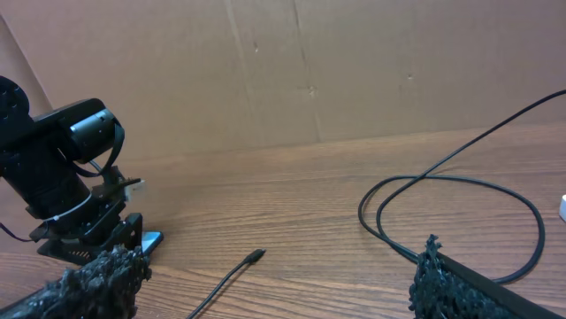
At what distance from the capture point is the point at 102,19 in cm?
68.5

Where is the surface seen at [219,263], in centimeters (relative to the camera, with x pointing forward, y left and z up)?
(37.5, 8.0, -13.8)

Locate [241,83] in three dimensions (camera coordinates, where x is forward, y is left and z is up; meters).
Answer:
(0.648, 0.087, 0.168)

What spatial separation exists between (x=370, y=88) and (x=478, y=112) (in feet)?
0.663

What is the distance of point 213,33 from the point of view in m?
0.615

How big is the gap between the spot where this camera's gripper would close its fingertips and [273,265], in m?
0.273

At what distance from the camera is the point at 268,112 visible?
66.1 cm

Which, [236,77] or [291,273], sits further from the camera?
[236,77]

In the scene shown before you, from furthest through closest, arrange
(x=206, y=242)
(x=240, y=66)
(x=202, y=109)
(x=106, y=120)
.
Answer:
(x=202, y=109) → (x=240, y=66) → (x=206, y=242) → (x=106, y=120)

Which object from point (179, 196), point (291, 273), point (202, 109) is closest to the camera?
point (291, 273)

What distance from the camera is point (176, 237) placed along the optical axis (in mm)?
450

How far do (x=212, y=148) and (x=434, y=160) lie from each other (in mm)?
517

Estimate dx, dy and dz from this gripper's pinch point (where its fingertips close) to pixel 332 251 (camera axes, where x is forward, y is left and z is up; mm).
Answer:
(253, -63, -78)

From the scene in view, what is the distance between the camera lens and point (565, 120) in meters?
0.489

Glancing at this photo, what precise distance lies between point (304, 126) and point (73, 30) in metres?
0.639

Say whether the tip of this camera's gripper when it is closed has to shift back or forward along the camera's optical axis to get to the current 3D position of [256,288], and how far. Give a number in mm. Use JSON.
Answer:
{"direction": "forward", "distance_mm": 231}

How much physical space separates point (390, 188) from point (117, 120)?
0.396 meters

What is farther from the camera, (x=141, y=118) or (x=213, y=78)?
(x=141, y=118)

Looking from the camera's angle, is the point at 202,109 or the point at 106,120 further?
the point at 202,109

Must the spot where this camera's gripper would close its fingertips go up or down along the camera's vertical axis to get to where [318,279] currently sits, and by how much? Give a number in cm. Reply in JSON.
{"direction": "down", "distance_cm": 9.9}

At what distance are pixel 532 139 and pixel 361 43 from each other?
0.326 metres

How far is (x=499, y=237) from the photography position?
0.307 m

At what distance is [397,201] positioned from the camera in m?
0.402

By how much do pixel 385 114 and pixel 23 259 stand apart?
71.9 cm

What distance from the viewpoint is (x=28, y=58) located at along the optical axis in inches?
32.15

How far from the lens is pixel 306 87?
607 millimetres

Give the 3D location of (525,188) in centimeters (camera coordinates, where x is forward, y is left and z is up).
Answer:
(36.5, -31.5, -3.9)
